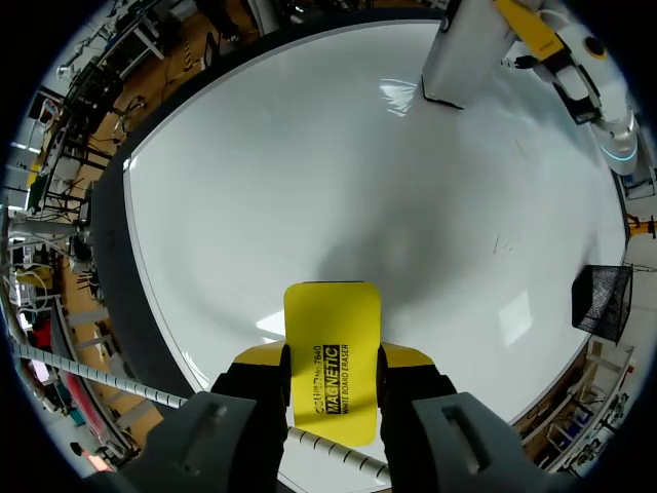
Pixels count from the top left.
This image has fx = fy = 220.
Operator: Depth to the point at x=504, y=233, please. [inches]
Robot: 6.1 in
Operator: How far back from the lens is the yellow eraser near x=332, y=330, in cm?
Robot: 9.8 cm
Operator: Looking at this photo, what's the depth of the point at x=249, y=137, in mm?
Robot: 170 mm
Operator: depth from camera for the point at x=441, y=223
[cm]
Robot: 15.9 cm
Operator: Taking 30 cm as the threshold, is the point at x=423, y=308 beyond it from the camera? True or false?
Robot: false
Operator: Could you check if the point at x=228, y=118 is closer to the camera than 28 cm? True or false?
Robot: true
